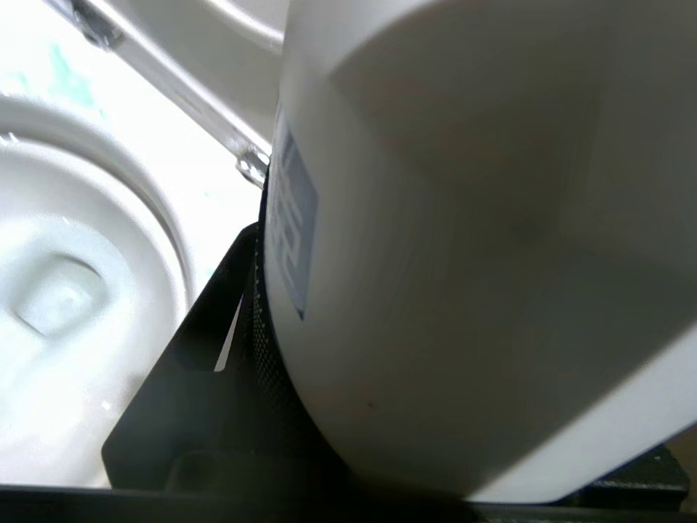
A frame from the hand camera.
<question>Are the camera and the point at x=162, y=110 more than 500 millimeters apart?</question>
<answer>nope</answer>
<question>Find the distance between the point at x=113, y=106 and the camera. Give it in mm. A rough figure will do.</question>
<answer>Looks like 333 millimeters.</answer>
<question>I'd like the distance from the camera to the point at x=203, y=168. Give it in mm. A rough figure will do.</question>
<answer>349 millimeters, roughly.</answer>
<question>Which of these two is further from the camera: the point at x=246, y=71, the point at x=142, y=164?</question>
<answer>The point at x=142, y=164, by depth.</answer>
